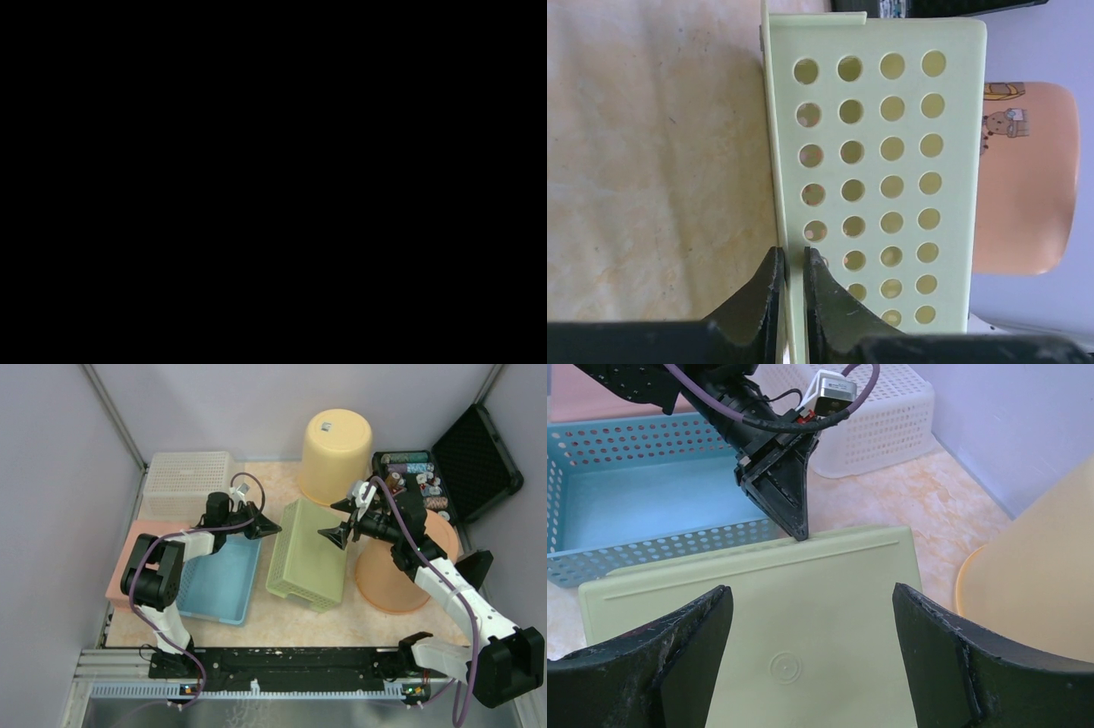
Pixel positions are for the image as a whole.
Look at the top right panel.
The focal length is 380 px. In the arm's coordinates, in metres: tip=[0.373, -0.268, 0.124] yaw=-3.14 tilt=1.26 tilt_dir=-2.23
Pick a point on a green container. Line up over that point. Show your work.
Green container: pixel (890, 157)
Spot straight below the gripper: (614, 243)
Error right in the picture ≈ 0.016 m
Error up in the picture ≈ 0.040 m
Picture right, in the arm's axes = (cos(yaw), sin(yaw)) = (cos(-3.14), sin(-3.14)) = (-1.000, -0.002)
Picture up, in the arm's axes = (-sin(yaw), cos(yaw)) = (0.002, -1.000)
Move = error right × picture right + error up × picture up = 0.016 × (-1.000, -0.002) + 0.040 × (0.002, -1.000) = (-0.016, -0.040) m
New position = tip + move = (0.373, -0.268) + (-0.016, -0.040) = (0.357, -0.308) m
Distance to move = √((-0.016)² + (-0.040)²) = 0.043 m
Lined up already (within 0.02 m)? 0.043 ≥ 0.02, so no
